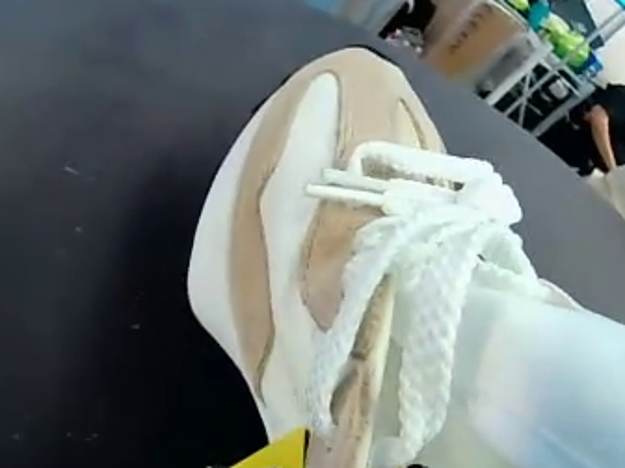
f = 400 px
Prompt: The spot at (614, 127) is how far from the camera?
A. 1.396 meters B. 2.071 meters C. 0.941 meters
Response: A.

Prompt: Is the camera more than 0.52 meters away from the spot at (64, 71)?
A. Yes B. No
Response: B.

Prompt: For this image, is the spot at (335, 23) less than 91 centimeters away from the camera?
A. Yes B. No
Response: A.

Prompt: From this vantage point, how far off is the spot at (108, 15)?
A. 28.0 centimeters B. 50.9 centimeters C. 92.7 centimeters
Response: A.

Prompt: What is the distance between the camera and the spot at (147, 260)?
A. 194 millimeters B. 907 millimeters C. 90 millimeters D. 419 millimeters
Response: A.

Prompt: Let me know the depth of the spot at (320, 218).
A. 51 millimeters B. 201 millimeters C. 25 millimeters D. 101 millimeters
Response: D.

